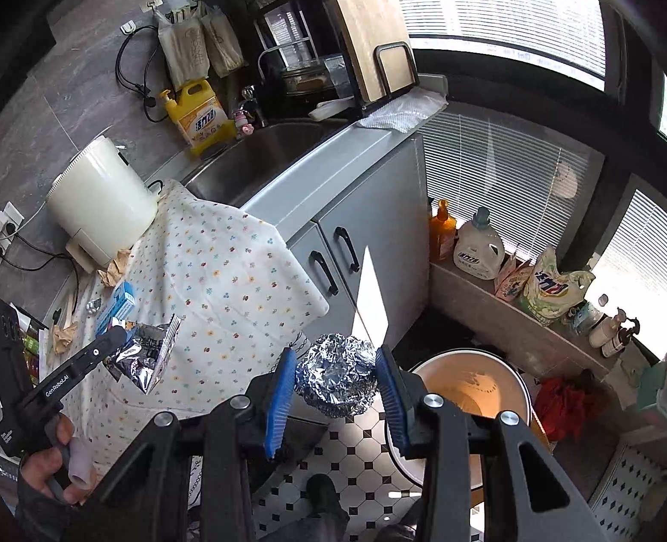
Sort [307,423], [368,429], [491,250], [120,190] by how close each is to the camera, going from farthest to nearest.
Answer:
1. [368,429]
2. [307,423]
3. [491,250]
4. [120,190]

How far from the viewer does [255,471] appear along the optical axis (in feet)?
2.014

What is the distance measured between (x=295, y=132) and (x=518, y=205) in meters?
0.627

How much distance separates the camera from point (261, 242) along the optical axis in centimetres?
33.0

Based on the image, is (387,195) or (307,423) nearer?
(387,195)

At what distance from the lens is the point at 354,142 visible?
0.418 metres

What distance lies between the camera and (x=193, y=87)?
53.4cm

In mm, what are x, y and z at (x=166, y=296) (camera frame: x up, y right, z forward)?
(-32, -228, 308)

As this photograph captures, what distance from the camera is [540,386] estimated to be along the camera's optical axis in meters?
0.789

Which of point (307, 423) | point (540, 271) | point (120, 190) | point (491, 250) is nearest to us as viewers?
point (120, 190)

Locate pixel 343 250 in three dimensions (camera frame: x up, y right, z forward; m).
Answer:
(0.037, 0.018, 0.490)

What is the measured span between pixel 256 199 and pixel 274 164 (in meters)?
0.358

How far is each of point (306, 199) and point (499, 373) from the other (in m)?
0.431

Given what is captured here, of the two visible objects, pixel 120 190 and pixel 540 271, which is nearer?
pixel 120 190

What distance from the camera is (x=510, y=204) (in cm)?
60.8

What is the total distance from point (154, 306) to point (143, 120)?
1.966 ft

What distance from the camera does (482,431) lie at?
0.061m

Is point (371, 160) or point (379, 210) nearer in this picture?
point (371, 160)

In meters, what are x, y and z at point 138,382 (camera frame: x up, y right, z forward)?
(-0.089, -0.162, 0.158)

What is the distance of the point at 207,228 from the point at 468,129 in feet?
2.089

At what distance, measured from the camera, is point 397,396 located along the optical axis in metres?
0.078

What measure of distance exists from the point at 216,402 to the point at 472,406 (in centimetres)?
53.8

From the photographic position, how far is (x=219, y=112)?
0.619 meters
